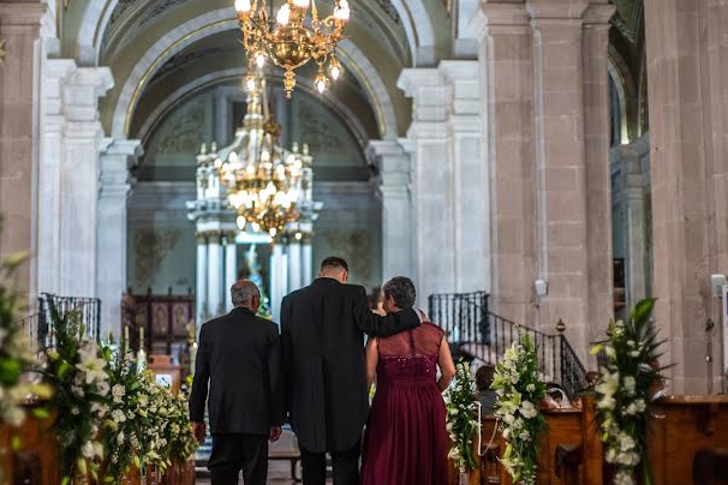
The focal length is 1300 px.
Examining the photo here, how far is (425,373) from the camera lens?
8453mm

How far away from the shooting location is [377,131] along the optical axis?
36.5 metres

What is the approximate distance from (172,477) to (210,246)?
76.2 feet

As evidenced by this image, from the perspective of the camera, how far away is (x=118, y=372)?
811 centimetres

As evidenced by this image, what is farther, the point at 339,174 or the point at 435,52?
the point at 339,174

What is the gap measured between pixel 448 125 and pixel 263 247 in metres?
13.2

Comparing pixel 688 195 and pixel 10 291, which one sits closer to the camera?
pixel 10 291

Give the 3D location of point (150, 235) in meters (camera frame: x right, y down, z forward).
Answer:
(-6.14, -0.19, 37.23)

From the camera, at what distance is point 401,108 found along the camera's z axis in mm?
29719

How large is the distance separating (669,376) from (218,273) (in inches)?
996

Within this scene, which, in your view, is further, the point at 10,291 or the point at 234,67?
the point at 234,67

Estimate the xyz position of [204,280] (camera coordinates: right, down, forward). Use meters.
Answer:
(-4.38, 1.04, 35.60)

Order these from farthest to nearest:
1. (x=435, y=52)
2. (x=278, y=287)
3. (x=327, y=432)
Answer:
(x=278, y=287) → (x=435, y=52) → (x=327, y=432)

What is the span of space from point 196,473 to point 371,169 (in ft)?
58.6

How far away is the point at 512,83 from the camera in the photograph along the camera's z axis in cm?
1727

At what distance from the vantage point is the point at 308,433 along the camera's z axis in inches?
319

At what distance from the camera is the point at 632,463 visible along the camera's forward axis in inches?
225

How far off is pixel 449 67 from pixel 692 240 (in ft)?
44.3

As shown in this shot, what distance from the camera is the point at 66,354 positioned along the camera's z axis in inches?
238

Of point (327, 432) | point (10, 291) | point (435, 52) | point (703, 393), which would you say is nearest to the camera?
point (10, 291)

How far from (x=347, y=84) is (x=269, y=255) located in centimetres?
526

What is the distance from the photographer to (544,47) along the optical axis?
16.7 m

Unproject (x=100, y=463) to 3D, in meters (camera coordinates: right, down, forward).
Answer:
(-1.49, 1.25, 7.26)
